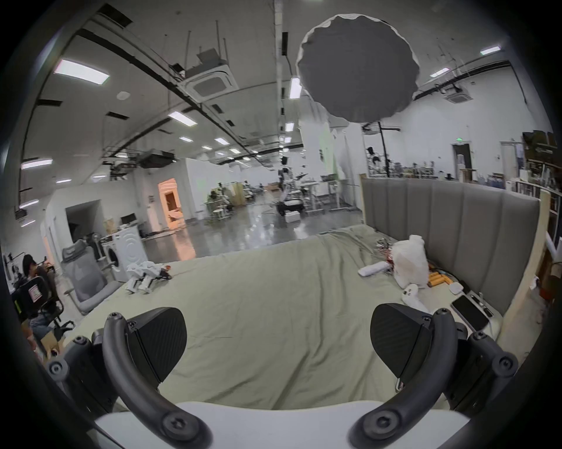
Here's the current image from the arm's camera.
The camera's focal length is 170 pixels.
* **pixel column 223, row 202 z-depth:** 649.3 centimeters
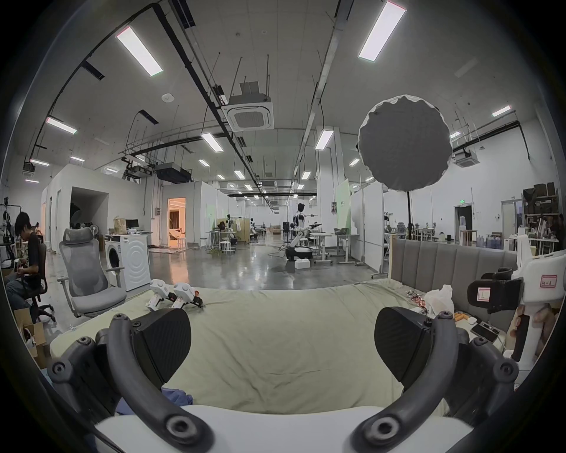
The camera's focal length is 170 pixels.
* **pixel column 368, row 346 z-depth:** 49.9 centimeters
